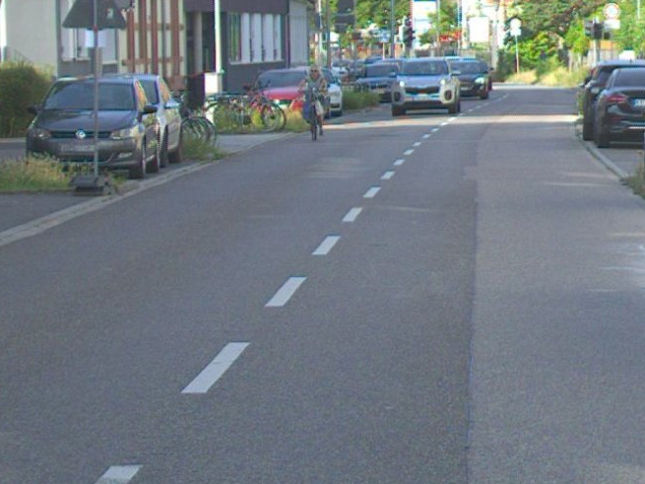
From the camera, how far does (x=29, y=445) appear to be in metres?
14.2

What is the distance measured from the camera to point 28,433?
14.7m

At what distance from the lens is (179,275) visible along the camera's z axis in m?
25.0

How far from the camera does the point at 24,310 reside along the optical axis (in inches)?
867
